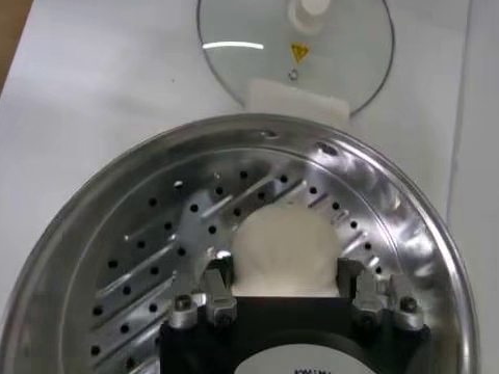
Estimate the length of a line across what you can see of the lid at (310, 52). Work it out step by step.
Actual size ≈ 28.2 cm
Opposite edges: (203, 52), (392, 52)
Size in pixels = 392 − 203 = 189 px
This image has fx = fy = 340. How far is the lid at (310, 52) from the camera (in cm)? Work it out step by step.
Depth = focal length × actual size / size in pixels = 340 × 28.2 / 189 = 50.7 cm
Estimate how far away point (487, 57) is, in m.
0.547
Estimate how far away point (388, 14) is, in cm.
52.2
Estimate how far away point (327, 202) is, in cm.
30.0
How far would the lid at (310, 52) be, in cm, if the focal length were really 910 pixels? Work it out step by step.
Depth = focal length × actual size / size in pixels = 910 × 28.2 / 189 = 135.8 cm
